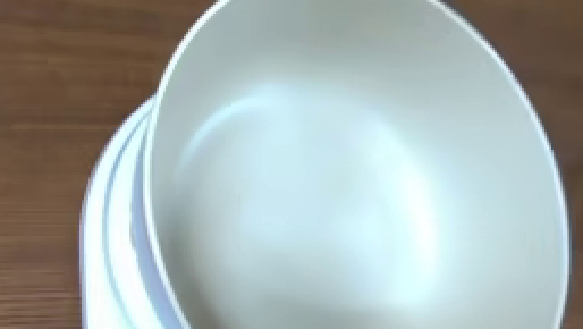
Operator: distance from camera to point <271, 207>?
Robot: about 29.6 cm
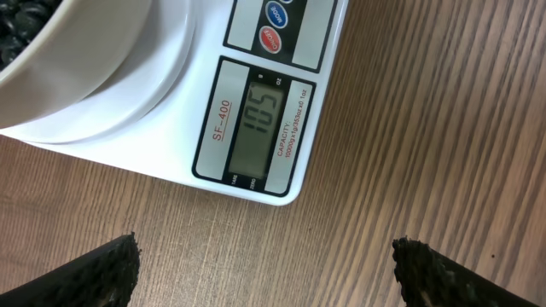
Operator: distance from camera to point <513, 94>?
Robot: about 17.2 cm
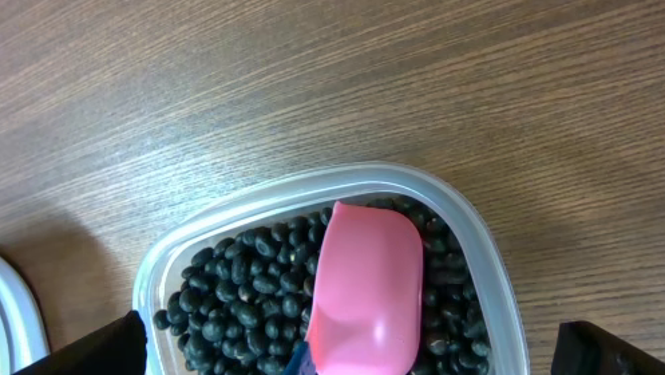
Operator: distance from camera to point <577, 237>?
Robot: about 19.4 cm
